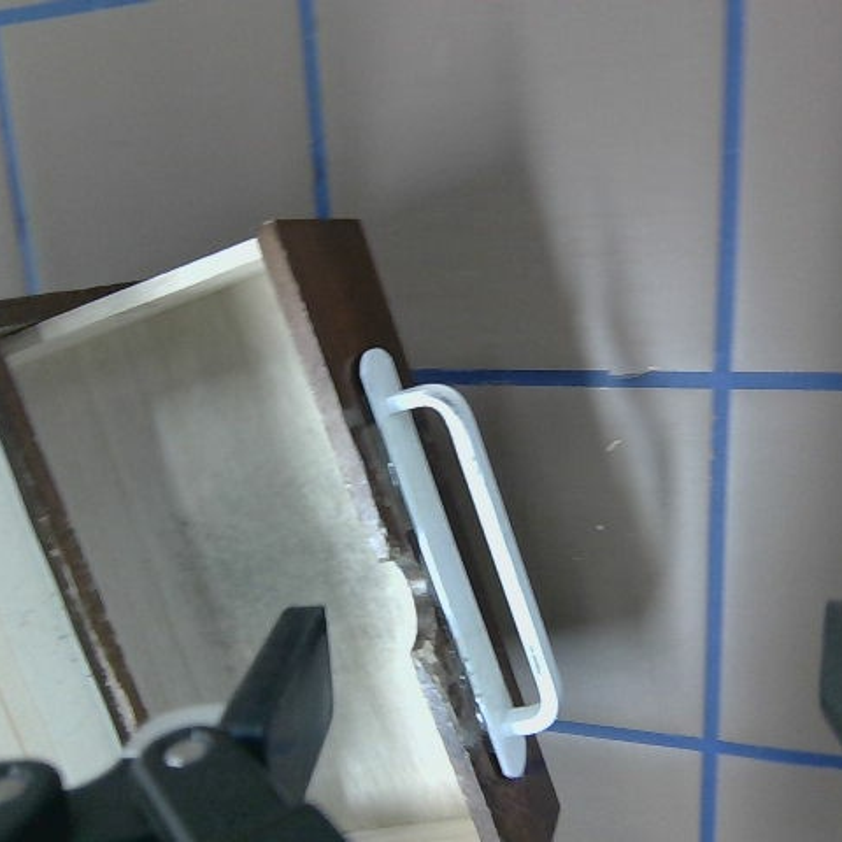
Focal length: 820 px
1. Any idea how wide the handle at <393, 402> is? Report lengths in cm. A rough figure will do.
That'd be about 4 cm.
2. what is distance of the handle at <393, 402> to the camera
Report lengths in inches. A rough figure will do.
Depth: 13 in.
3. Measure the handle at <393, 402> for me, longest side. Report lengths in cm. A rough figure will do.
Looks like 16 cm.
